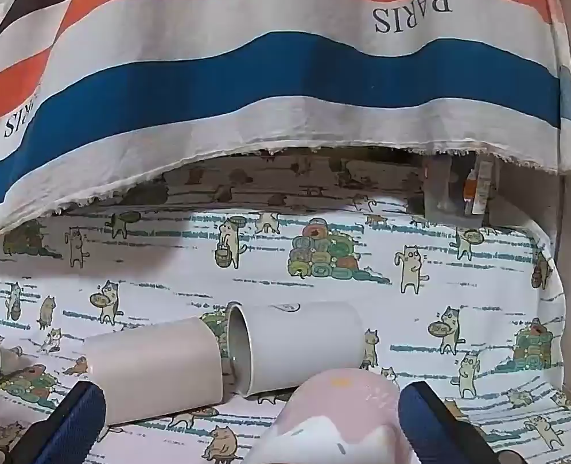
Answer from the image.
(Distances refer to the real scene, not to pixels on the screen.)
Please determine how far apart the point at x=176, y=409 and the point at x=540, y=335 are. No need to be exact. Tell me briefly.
Somewhere around 43cm.
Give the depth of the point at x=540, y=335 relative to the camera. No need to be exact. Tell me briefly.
Roughly 35cm.
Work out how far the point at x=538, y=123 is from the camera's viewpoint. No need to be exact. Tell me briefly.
Maybe 29cm.
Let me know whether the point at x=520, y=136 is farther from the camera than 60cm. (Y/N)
N.
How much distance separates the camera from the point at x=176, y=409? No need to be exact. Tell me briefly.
I'd say 24cm.
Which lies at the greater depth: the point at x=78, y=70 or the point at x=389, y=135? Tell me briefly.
The point at x=389, y=135 is deeper.
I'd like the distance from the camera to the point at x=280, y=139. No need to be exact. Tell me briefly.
30cm, roughly.
